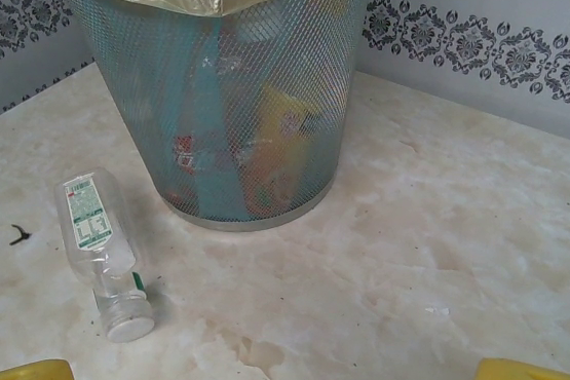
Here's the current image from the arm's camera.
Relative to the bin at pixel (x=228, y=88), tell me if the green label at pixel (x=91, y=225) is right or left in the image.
left
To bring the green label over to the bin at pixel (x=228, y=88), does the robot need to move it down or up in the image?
up
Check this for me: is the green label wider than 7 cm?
no
